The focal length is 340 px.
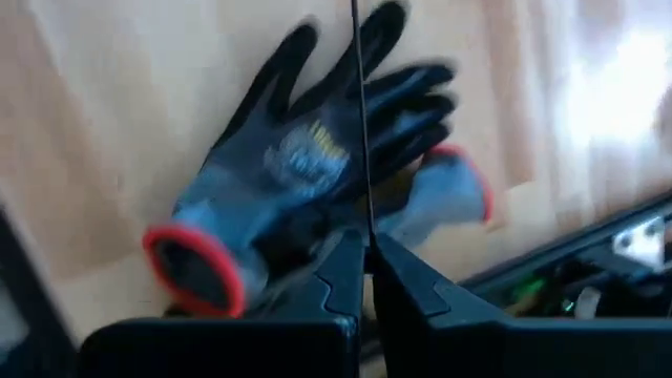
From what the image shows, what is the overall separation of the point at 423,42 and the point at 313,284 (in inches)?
8.46

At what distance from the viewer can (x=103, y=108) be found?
7.48 inches

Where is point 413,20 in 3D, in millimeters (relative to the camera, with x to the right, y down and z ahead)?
(52, -115, 229)

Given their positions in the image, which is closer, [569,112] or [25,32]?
[25,32]

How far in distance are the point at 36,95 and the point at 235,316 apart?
15.9cm

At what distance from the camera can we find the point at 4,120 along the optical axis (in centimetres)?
17.9

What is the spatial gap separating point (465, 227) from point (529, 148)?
8.4cm

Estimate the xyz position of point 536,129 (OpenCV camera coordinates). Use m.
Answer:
(0.161, -0.049, 0.274)

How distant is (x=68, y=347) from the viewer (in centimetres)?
21.0

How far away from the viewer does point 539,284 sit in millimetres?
279

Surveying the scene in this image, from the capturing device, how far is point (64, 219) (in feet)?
0.640

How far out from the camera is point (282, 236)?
17.6 centimetres

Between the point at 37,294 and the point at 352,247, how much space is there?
21.8 cm

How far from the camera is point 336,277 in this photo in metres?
0.071

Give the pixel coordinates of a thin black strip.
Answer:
(363, 117)

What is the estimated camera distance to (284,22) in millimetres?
207

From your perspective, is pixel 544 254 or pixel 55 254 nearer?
pixel 55 254
